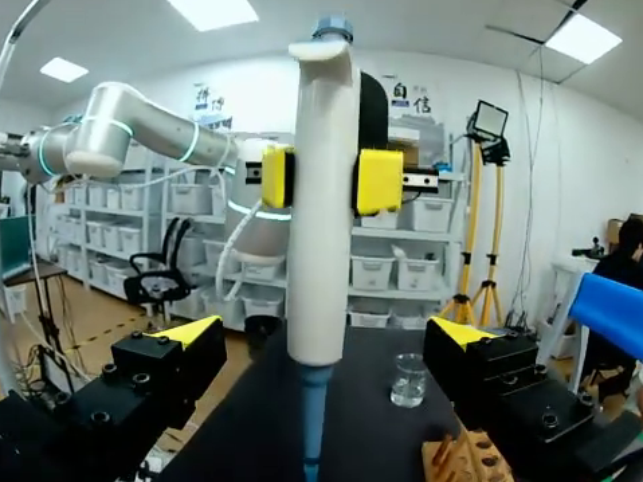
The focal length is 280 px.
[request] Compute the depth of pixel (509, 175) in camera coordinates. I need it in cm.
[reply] Depth: 210.5 cm.
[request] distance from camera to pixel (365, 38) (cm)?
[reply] The camera is 203.7 cm from pixel (365, 38).
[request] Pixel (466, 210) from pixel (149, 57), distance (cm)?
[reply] It comes to 346.3 cm.
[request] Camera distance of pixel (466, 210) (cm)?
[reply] That's 169.9 cm.
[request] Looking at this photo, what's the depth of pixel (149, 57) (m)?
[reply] The camera is 2.228 m from pixel (149, 57).
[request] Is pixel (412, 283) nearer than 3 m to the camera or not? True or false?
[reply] true
